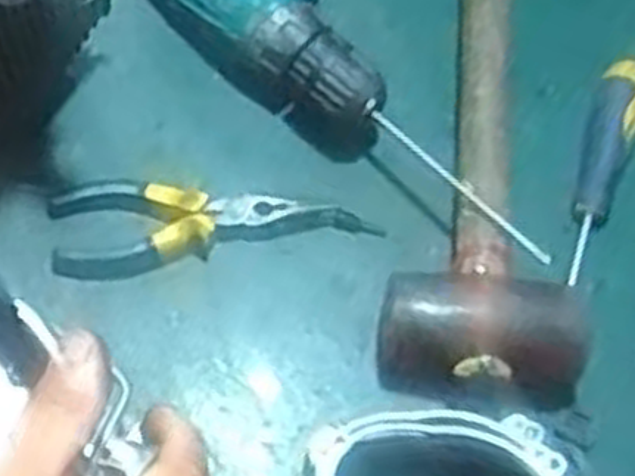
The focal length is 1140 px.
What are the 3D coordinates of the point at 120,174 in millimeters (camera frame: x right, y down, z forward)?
(-113, -37, 645)

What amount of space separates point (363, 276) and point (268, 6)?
6.26 inches

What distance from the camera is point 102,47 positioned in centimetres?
68.1

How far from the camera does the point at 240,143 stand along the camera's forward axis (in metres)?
0.666

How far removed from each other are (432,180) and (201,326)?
0.155 meters

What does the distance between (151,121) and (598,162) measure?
0.827 feet

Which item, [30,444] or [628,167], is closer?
[30,444]

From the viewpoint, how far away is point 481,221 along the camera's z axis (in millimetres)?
614

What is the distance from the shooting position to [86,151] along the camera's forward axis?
0.653m

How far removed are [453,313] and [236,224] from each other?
0.133m

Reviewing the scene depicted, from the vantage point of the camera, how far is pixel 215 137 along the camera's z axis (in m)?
0.668

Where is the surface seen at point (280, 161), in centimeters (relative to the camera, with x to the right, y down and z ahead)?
(-2.2, -4.4, 66.5)

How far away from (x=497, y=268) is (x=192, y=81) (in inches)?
8.44

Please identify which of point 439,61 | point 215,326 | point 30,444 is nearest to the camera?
point 30,444

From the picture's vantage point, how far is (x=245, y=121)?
0.673 meters

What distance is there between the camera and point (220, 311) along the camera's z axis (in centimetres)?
62.4

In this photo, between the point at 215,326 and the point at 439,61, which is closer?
the point at 215,326

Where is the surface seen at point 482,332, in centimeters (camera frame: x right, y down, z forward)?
(7.9, 4.7, 57.5)

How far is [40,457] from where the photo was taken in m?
0.342

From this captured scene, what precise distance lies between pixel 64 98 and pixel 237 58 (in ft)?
0.347

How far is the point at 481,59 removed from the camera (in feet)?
2.192

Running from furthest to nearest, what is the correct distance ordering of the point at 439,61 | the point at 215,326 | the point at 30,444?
the point at 439,61 > the point at 215,326 > the point at 30,444
